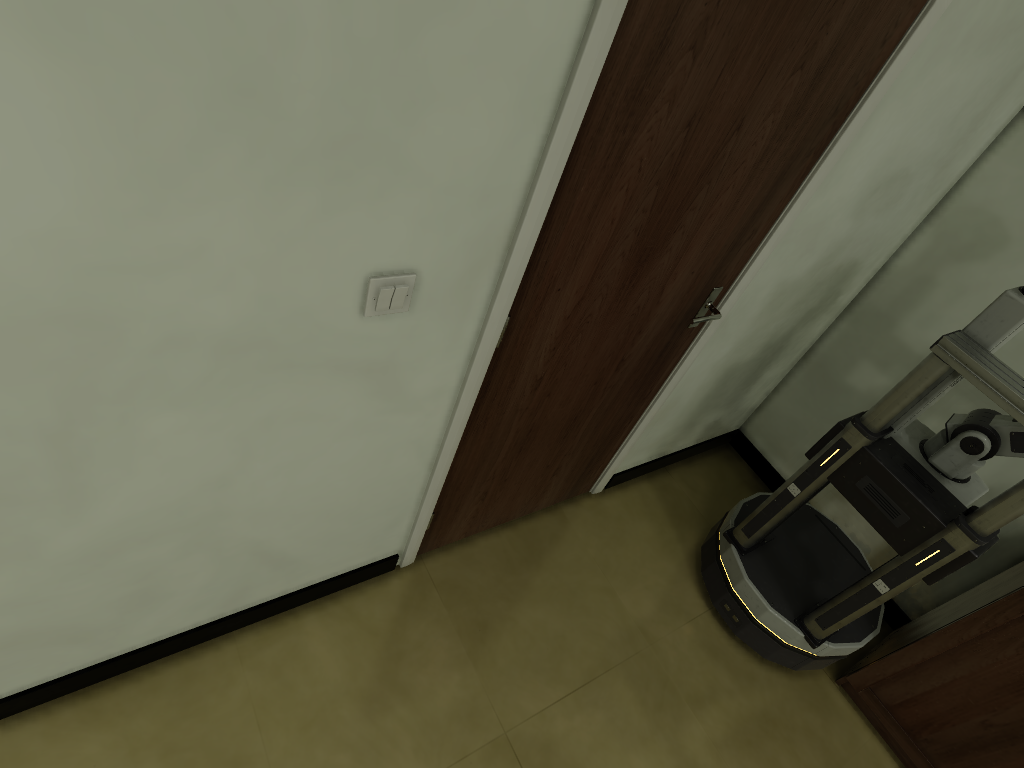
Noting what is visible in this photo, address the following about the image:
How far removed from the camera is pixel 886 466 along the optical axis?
1671mm

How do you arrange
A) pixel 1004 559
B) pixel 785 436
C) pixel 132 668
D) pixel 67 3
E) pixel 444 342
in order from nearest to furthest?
pixel 67 3
pixel 444 342
pixel 132 668
pixel 1004 559
pixel 785 436

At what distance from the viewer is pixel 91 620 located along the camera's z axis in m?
1.327

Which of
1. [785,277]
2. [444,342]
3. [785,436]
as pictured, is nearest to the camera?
[444,342]

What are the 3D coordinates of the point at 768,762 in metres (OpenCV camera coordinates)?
(0.817, 1.206, 1.894)

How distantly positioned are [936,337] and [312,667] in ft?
7.616

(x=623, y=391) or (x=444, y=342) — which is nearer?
(x=444, y=342)

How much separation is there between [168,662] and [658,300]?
1626 millimetres

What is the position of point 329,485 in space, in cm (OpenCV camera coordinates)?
(-43.3, 24.1, 141.0)

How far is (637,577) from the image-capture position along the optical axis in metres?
2.223

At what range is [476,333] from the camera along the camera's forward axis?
4.138ft

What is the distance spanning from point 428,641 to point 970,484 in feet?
5.526

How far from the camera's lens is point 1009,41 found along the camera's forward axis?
1478mm

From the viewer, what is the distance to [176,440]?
1052 millimetres

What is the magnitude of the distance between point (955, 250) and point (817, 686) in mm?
1592

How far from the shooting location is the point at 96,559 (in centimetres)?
118.1

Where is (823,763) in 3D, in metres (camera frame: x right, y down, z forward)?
(1.019, 1.241, 1.946)

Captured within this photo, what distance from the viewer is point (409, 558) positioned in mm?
1951

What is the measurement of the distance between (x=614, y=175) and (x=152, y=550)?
1212mm

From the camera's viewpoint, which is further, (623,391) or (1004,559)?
(1004,559)

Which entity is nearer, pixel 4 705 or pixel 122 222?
pixel 122 222

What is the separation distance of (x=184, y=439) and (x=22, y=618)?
0.569 metres

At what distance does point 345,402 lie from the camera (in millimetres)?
1211
